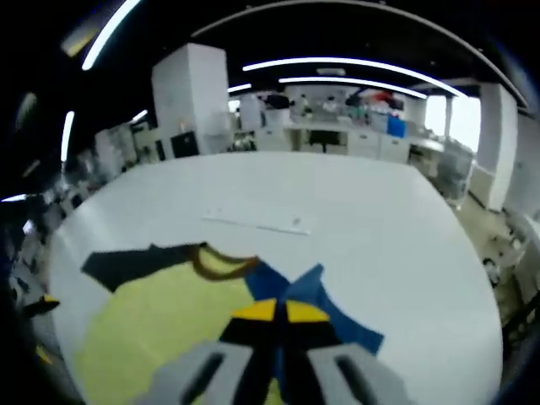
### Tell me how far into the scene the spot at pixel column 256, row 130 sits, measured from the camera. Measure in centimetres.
Roughly 212.3 centimetres

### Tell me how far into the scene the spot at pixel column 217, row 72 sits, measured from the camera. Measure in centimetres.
Roughly 219.8 centimetres

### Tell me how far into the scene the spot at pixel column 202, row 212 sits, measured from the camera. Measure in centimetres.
Roughly 45.6 centimetres

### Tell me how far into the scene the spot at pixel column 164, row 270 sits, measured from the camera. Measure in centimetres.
Roughly 28.4 centimetres

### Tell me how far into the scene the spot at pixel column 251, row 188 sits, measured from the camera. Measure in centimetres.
Roughly 54.8 centimetres

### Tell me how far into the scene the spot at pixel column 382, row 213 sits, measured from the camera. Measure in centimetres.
Roughly 38.7 centimetres

